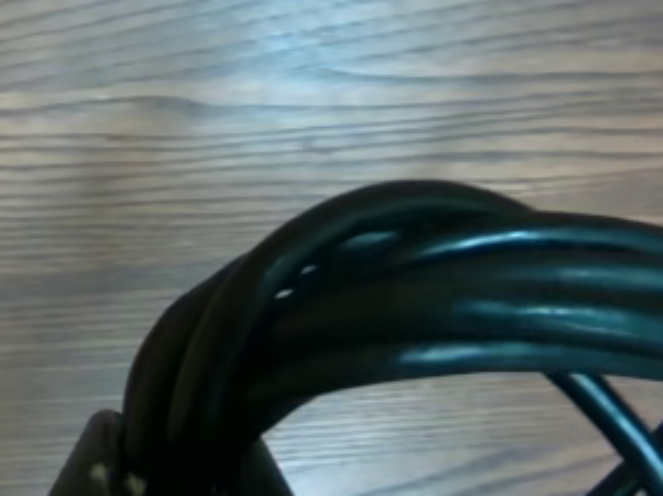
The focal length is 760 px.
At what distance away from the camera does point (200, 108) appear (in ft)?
0.959

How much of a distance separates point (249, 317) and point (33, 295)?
0.757 feet

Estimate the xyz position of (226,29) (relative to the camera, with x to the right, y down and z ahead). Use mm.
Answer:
(-41, -85, 289)

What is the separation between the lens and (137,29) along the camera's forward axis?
0.926ft

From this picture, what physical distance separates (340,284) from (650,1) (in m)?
0.275

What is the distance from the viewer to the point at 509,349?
9.6 centimetres

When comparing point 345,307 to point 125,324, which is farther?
point 125,324

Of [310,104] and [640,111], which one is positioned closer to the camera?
[310,104]

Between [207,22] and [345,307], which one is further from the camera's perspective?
[207,22]

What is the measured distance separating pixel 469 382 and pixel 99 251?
16.1cm

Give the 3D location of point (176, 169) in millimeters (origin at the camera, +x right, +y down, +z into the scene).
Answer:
(-61, -31, 295)

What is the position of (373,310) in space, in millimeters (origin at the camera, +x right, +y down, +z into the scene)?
(4, 7, 92)

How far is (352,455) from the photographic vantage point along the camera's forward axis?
329 millimetres

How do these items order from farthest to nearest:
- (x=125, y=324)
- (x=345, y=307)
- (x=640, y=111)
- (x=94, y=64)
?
(x=640, y=111) > (x=125, y=324) > (x=94, y=64) > (x=345, y=307)

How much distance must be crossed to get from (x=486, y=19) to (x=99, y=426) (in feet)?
0.859

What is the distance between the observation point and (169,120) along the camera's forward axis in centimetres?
29.1

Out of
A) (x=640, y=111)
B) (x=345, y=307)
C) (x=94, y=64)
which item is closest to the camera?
(x=345, y=307)

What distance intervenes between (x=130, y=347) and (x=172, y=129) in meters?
0.090

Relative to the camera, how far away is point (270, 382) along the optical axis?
0.091 meters

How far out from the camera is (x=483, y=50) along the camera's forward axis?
1.015 feet

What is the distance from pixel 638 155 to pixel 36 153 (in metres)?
0.240

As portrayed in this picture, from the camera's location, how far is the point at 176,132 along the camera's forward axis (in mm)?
292

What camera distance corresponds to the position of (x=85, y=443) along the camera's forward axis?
83 mm
